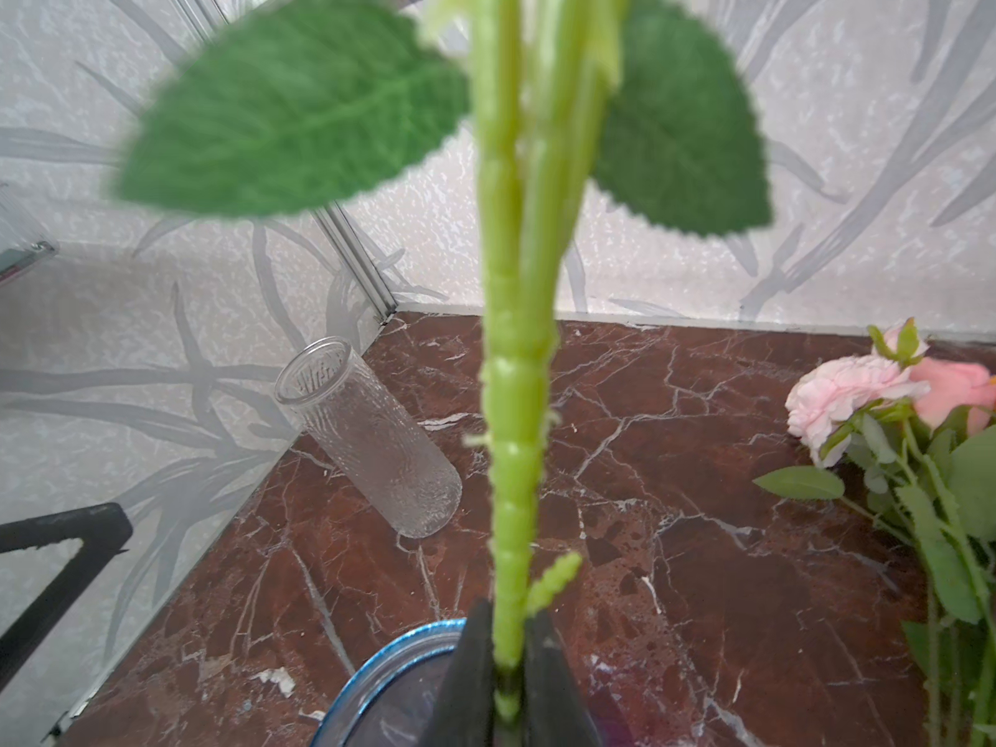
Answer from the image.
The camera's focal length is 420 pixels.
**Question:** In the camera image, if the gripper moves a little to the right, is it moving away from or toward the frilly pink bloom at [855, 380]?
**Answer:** toward

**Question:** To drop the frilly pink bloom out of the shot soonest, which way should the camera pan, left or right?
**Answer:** left

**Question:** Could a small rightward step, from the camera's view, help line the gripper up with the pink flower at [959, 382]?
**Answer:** yes

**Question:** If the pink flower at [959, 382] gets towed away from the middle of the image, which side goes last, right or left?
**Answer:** left

